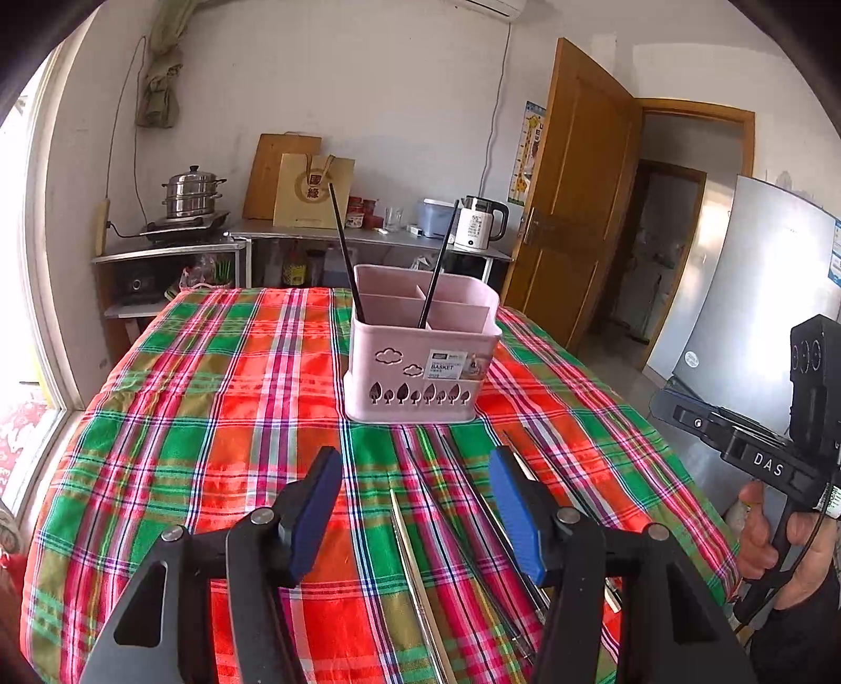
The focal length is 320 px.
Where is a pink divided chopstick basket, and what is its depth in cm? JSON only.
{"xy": [407, 373], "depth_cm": 31.4}
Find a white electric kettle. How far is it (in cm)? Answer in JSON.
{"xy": [474, 233], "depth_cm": 125.7}
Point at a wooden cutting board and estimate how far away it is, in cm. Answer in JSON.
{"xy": [261, 193], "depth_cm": 123.6}
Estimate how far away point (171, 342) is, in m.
0.368
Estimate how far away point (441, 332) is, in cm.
29.4
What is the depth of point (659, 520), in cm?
25.9
